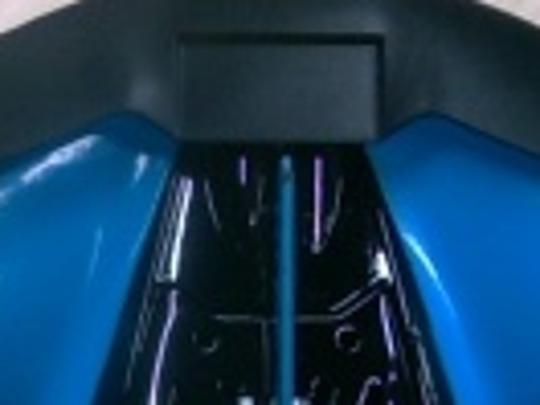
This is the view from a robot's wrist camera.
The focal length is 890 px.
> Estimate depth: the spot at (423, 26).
7.2cm
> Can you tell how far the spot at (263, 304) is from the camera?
7.3cm
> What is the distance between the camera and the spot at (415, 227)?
7.4cm
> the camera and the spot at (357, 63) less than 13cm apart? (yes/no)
Yes
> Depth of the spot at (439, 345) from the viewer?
7.5cm
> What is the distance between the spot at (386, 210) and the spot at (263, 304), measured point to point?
1.3cm
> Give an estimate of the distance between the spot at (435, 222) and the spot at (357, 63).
1.5cm
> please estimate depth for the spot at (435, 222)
7.5cm
